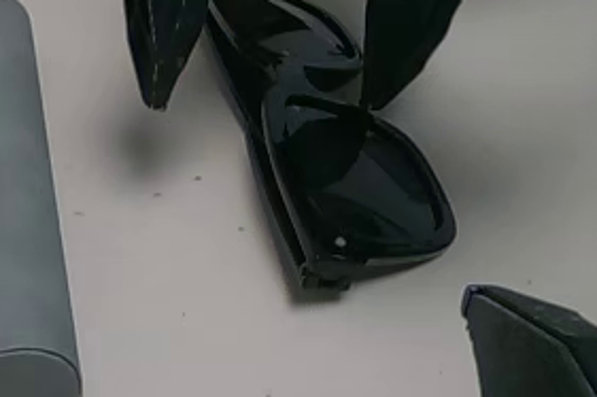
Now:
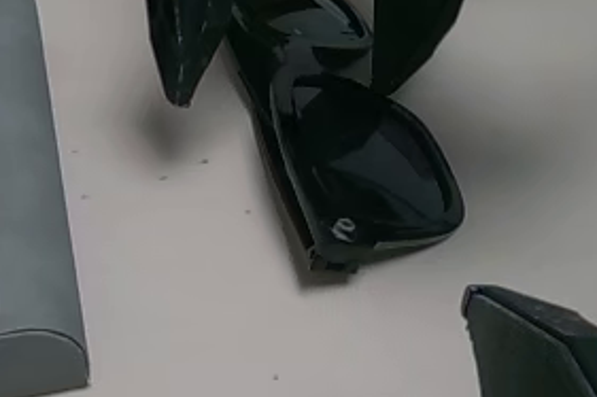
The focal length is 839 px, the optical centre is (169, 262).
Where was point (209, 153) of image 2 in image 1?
[202, 171]
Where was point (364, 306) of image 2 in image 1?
[356, 323]
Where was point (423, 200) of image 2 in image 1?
[414, 222]
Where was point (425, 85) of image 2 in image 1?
[416, 106]
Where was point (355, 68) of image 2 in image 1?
[347, 89]
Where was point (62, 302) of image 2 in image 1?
[55, 320]
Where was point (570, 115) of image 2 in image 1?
[561, 132]
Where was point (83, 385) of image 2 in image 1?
out of view
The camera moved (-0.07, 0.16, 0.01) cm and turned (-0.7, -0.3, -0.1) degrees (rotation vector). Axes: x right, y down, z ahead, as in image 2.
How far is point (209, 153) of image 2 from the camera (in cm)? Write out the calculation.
Same point in image 1: (202, 171)
Lens distortion: small
With the camera's turn undone = (202, 171) rotated by (0.7, 0.3, 0.1) degrees = (207, 161)
Disparity in y = 161 - 153 = 8 px, too small to triangulate
Depth by eye ~ 24.8 cm
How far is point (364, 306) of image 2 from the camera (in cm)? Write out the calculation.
Same point in image 1: (356, 323)
Lens distortion: small
With the camera's turn undone = (356, 323) rotated by (0.7, 0.3, 0.1) degrees = (360, 313)
Disparity in y = 313 - 306 = 7 px, too small to triangulate
Depth by eye ~ 20.5 cm
